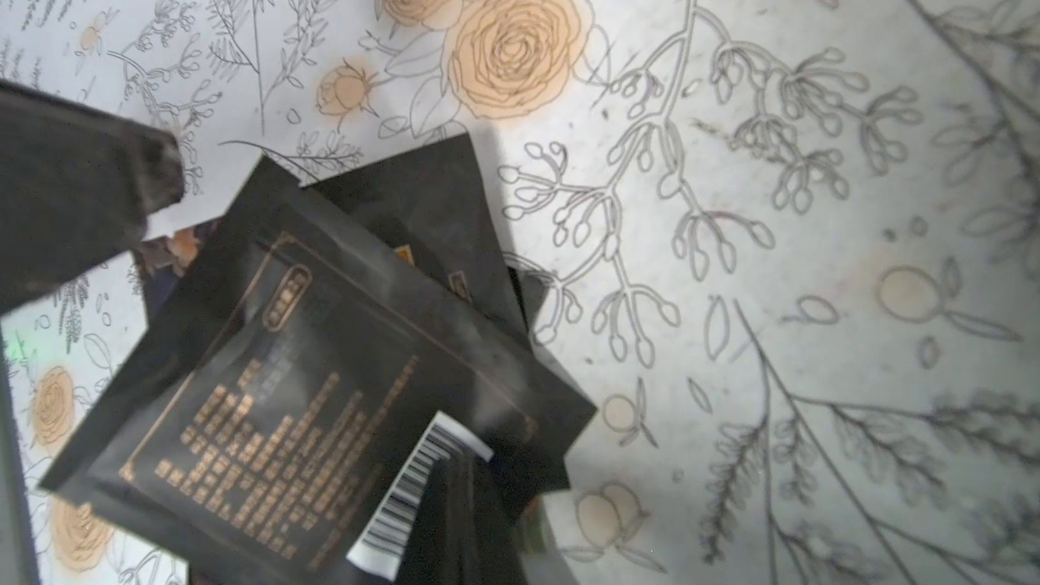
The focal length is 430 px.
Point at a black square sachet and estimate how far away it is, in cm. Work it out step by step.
Location: (313, 370)
Edge pixels: (224, 583), (432, 280)
Apparent size = sqrt((432 - 224)^2 + (583 - 280)^2) = 368 px
True size: about 7.4 cm
Depth = focal length * true size / apparent size = 430 * 7.4 / 368 = 8.6 cm
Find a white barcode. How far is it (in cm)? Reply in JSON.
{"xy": [376, 552], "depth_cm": 9.1}
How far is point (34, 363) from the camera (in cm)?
17.7
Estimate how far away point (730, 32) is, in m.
0.096
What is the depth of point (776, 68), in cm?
9.1
